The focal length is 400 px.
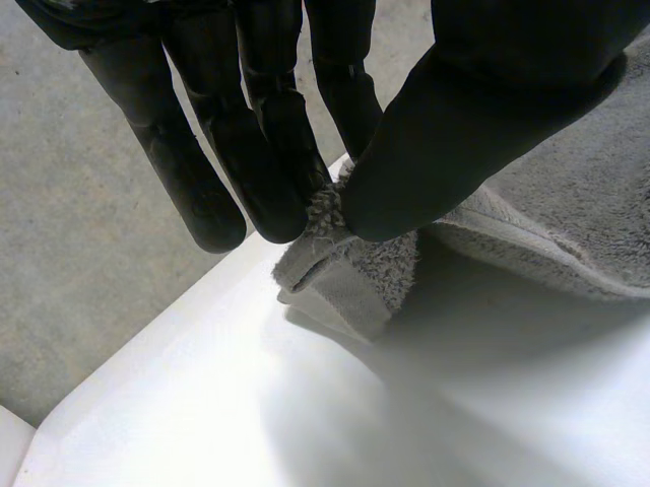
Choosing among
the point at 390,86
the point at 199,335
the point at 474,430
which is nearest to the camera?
the point at 474,430

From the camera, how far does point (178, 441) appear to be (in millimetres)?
308

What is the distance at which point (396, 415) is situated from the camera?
200 millimetres

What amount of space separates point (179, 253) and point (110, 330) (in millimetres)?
156

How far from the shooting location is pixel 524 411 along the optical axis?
16.3 centimetres

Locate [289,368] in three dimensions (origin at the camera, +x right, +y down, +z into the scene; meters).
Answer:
(-0.026, 0.090, 0.293)

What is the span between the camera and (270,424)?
0.26m

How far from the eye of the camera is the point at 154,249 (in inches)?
24.68

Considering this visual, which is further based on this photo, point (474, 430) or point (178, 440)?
point (178, 440)

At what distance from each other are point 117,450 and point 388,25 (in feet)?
2.62

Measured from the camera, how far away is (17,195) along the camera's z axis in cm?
54.3

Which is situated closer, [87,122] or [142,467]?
[142,467]

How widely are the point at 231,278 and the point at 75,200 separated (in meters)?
0.25

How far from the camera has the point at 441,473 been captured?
0.16 meters

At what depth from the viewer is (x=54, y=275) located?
1.876 feet

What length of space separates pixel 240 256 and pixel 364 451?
468 millimetres

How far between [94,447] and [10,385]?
0.28 meters

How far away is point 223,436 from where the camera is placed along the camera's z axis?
0.28 metres

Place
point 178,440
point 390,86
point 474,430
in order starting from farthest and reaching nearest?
point 390,86 > point 178,440 > point 474,430

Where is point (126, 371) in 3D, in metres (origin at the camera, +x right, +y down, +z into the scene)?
(-0.259, 0.163, 0.514)

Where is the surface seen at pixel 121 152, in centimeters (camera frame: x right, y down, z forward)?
(-30.5, -14.1, 59.2)

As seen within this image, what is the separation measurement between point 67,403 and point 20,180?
1.052ft

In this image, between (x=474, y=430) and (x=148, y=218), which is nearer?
(x=474, y=430)
